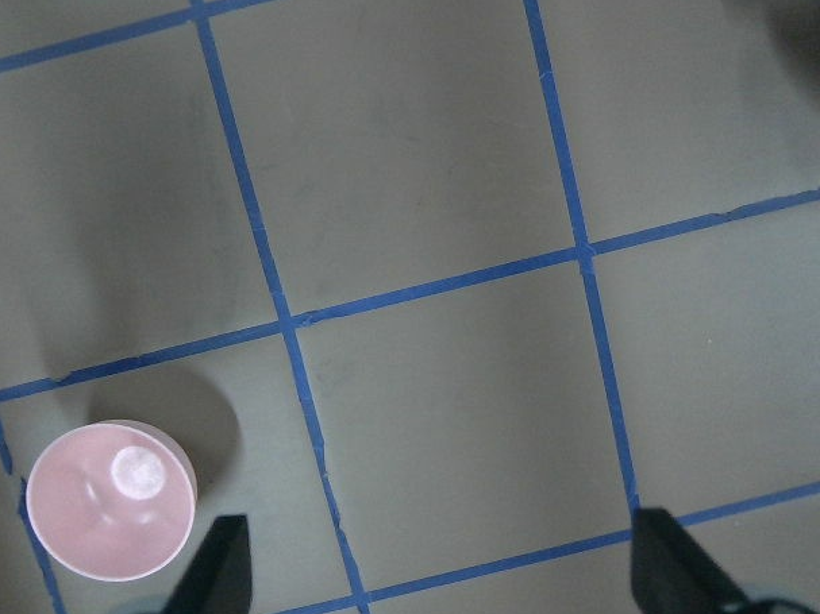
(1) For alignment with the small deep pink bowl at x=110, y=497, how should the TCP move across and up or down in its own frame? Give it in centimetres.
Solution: 24.0 left and 13.5 down
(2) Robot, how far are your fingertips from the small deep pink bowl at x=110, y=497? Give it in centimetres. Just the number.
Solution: 42.8
